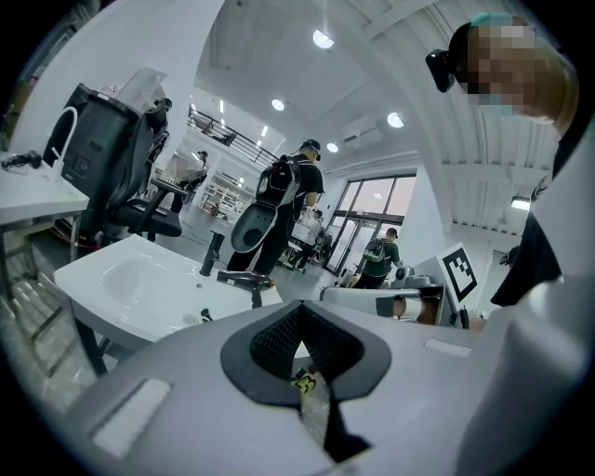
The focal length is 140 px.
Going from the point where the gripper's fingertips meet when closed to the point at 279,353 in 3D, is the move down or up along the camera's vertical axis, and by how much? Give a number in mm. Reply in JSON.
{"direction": "down", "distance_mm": 25}

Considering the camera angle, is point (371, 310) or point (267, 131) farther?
point (267, 131)

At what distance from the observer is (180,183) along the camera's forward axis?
230.1cm

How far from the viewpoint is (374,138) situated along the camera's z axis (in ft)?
12.201

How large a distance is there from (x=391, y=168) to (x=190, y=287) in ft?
18.187

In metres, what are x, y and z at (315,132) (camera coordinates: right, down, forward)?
(0.596, -3.744, 4.550)

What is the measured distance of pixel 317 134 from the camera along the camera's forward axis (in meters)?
4.612

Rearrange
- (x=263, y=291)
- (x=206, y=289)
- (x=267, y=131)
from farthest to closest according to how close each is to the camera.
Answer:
(x=267, y=131) > (x=263, y=291) > (x=206, y=289)

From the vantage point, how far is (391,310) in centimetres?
11.2

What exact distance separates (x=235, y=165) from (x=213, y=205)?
1.775 meters

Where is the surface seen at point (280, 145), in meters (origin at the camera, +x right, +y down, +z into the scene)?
(-0.799, -3.652, 5.265)

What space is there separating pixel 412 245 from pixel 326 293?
3732mm

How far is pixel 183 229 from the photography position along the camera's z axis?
203.1 centimetres

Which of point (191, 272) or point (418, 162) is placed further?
point (418, 162)

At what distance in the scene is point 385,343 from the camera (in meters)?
0.049

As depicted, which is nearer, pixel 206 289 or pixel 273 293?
pixel 206 289

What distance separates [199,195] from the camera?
4.087 meters

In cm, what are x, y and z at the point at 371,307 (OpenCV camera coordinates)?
(7.0, 7.2, 11.9)

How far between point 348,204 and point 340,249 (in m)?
2.013

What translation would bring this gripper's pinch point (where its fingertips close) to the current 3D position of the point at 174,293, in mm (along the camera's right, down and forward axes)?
(-390, 131, 215)

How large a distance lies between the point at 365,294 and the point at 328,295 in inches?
1.53

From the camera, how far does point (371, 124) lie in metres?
3.290

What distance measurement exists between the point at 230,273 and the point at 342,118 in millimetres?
5155

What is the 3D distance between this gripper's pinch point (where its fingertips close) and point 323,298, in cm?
4.4

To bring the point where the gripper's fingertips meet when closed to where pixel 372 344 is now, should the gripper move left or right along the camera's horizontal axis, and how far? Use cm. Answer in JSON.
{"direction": "right", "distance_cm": 2.5}

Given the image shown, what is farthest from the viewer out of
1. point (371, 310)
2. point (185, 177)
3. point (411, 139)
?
point (411, 139)

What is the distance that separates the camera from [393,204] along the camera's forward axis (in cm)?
393.6
